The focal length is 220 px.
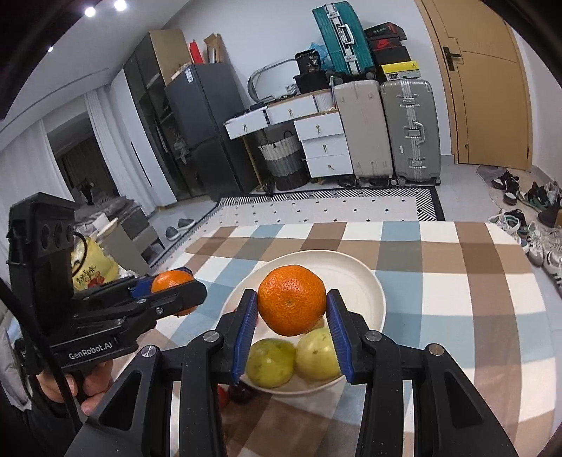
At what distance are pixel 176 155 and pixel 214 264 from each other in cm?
284.4

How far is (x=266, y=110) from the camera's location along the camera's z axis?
1.622 m

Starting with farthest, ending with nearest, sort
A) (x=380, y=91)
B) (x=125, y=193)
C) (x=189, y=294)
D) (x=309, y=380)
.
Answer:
(x=125, y=193) → (x=380, y=91) → (x=309, y=380) → (x=189, y=294)

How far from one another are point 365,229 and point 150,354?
1.316ft

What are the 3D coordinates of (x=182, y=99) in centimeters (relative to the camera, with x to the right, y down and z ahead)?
(-120.7, -159.7, 176.7)

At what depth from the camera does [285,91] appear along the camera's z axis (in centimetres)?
182.4

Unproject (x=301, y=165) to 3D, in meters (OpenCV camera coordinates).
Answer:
(0.101, -0.768, 2.019)

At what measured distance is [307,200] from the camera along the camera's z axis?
1.829m

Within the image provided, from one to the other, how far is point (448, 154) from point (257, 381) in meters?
2.398

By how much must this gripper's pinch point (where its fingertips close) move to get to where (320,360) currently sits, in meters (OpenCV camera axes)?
(0.026, 0.074, 0.052)

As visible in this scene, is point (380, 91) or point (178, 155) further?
point (178, 155)

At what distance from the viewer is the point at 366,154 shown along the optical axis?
1569 millimetres

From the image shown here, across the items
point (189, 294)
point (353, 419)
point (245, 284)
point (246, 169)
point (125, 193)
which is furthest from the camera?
point (125, 193)

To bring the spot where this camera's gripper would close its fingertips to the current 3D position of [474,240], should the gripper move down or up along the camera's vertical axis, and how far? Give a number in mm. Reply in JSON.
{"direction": "up", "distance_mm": 41}

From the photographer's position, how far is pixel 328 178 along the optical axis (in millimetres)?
2016

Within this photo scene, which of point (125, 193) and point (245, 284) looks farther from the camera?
point (125, 193)

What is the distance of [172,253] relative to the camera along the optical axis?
5.873ft

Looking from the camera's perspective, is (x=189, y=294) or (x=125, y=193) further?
(x=125, y=193)

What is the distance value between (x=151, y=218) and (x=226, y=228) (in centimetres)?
352.7

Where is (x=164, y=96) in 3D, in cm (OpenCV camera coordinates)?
(-167.4, -193.9, 198.9)

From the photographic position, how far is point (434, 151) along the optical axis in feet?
4.067

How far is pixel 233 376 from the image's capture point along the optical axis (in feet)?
0.215

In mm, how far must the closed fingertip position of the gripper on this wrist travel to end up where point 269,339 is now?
110

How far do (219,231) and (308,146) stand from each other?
1454 millimetres

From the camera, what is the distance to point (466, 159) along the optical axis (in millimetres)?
1525

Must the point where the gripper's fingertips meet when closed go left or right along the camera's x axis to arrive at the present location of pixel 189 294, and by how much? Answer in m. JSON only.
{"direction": "left", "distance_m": 0.067}

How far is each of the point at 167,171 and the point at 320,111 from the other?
2513 mm
